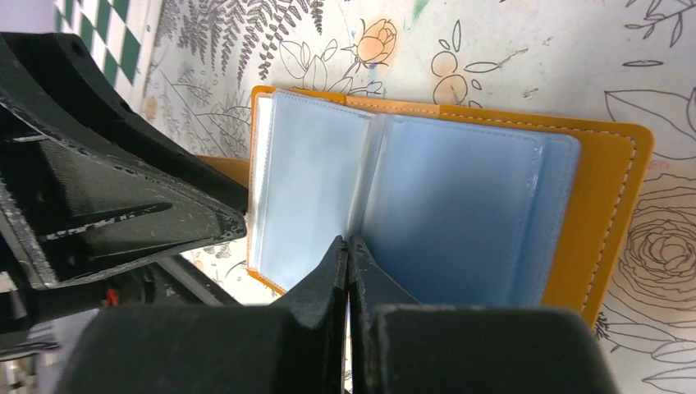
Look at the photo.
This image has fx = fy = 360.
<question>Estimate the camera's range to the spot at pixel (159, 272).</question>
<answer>11.5 inches</answer>
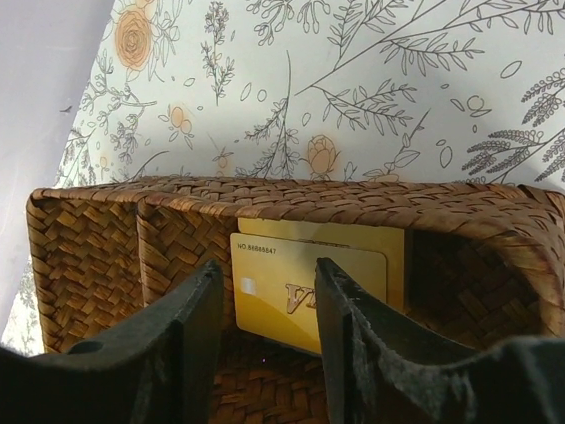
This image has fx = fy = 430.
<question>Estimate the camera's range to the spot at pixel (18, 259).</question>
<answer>17.5 inches</answer>
